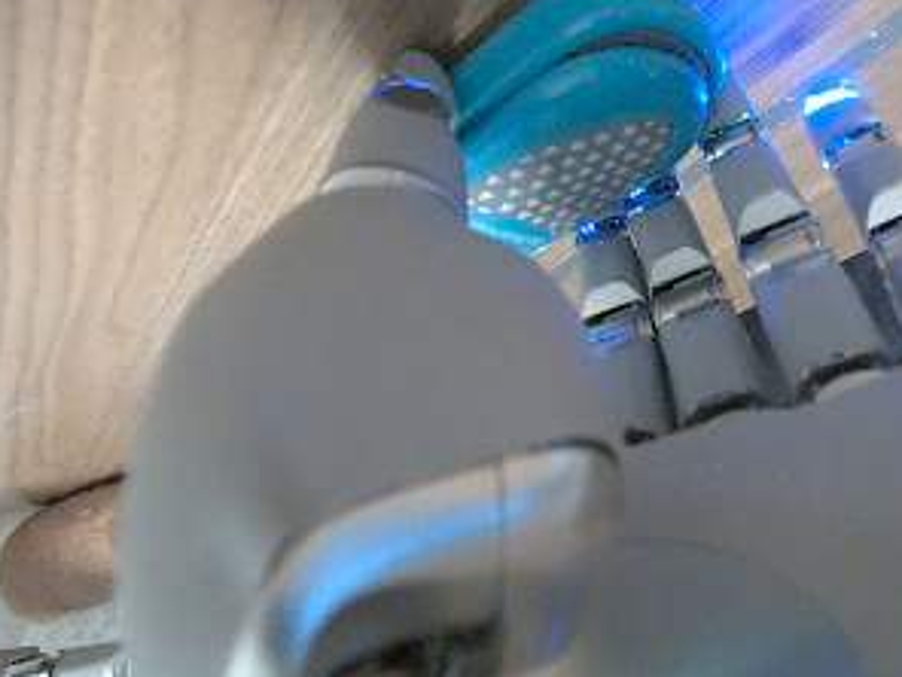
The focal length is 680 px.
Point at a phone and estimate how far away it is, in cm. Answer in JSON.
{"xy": [574, 117], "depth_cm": 12.5}
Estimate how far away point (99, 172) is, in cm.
15.0
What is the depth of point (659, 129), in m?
0.136
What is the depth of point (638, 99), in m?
0.127
